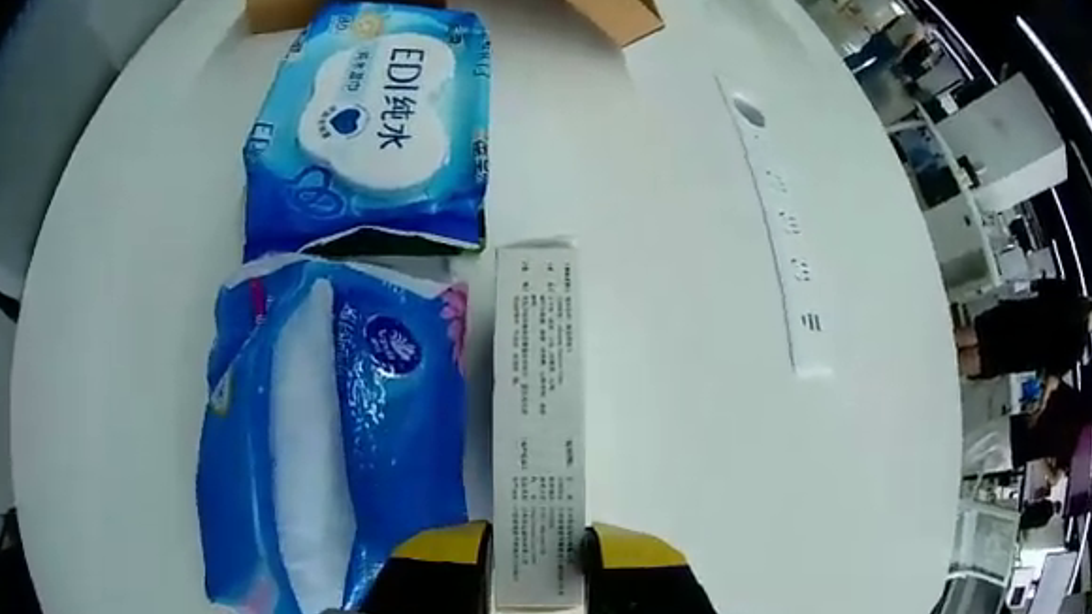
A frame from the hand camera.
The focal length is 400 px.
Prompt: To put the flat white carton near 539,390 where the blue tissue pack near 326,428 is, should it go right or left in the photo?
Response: Left

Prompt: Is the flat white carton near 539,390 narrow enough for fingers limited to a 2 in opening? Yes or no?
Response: Yes

